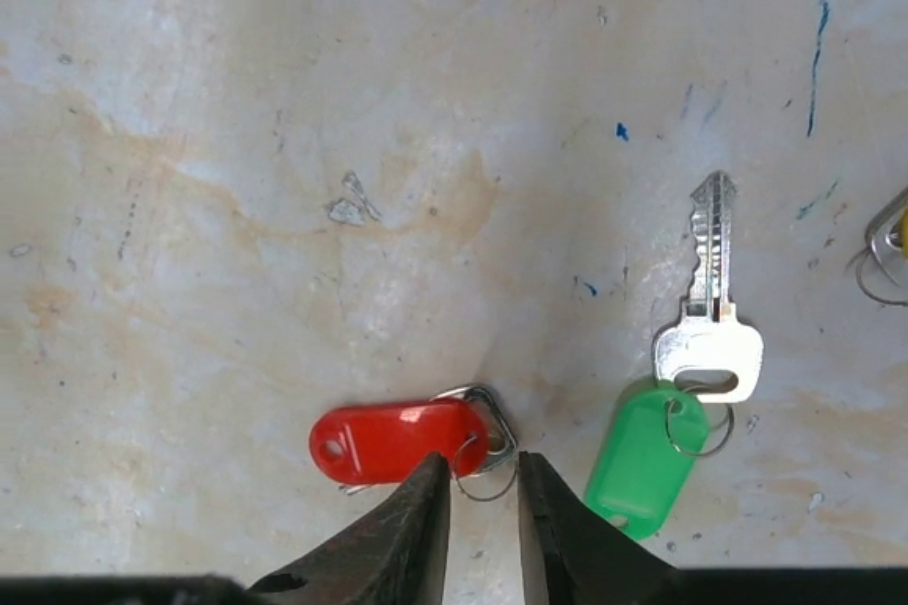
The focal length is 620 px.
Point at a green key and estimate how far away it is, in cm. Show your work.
Position in the image: (639, 474)
Edges: (607, 439), (685, 479)
Span in the image = √((685 - 607)² + (479 - 439)²) = 88 px
Actual span ≈ 2.2 cm
Depth = focal length · actual span / span in the image = 620 · 2.2 / 88 = 15.5 cm
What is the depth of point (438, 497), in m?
0.136
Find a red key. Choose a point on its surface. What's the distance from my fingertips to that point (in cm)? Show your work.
Where the fingertips would meet: pixel (486, 464), depth ≈ 14.9 cm
Red key: pixel (364, 445), depth ≈ 16.1 cm
Forward = object depth - fingertip depth = 16.1 - 14.9 = 1.2 cm
Right of the fingertips ≈ -3.2 cm
Down from the fingertips ≈ -0.3 cm
Distance = √(forward² + right² + down²) = √(1.2² + (-3.2)² + (-0.3)²) = 3.4 cm
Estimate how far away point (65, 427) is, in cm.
17.4
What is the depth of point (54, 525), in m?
0.190
